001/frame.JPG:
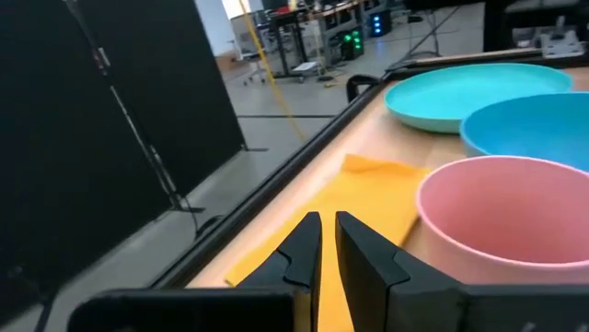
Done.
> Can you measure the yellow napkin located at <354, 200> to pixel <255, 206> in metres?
0.119
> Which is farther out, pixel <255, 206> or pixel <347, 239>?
pixel <255, 206>
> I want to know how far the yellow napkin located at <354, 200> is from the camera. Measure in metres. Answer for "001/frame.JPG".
0.317
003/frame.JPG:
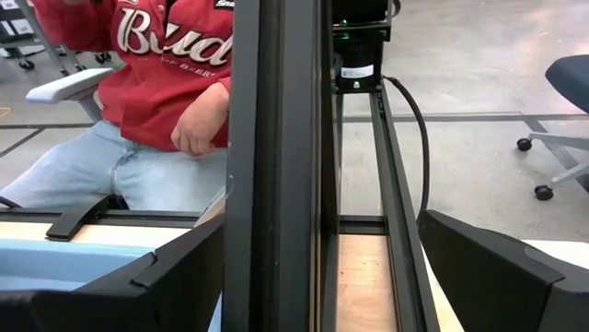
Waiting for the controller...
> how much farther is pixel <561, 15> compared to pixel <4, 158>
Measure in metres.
0.987
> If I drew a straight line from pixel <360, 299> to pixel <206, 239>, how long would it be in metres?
0.144
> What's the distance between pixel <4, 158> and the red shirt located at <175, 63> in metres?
2.519
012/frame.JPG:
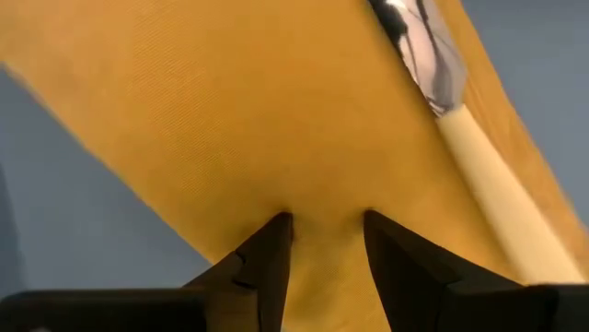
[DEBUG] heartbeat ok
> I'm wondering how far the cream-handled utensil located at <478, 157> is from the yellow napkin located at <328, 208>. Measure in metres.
0.054
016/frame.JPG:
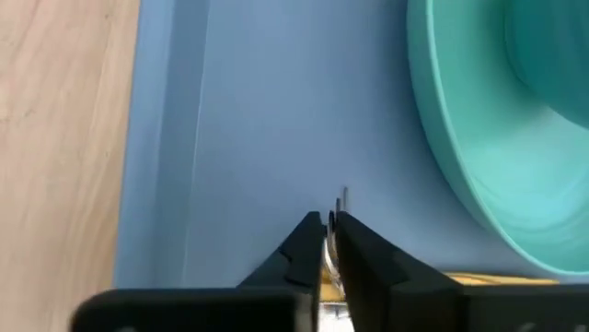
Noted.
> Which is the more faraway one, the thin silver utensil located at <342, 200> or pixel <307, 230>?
thin silver utensil located at <342, 200>
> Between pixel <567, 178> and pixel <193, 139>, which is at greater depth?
pixel <567, 178>
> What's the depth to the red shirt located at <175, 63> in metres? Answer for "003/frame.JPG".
0.655
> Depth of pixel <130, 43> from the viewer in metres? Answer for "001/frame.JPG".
1.644
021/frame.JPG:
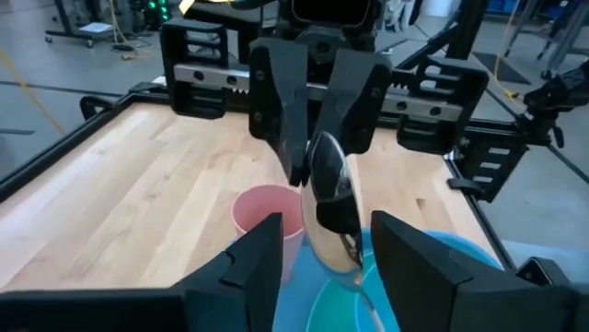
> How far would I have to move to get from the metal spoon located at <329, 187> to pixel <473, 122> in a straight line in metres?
0.736
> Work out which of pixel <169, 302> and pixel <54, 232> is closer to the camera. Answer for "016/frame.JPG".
pixel <169, 302>
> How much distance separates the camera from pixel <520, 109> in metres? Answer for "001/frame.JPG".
0.299
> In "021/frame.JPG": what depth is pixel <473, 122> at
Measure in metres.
0.700
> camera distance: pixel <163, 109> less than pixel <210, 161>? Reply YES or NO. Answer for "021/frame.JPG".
NO
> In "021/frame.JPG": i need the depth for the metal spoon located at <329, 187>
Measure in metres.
0.099
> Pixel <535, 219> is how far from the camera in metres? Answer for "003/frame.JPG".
1.190
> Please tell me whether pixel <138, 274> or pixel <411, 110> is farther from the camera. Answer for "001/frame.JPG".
pixel <138, 274>
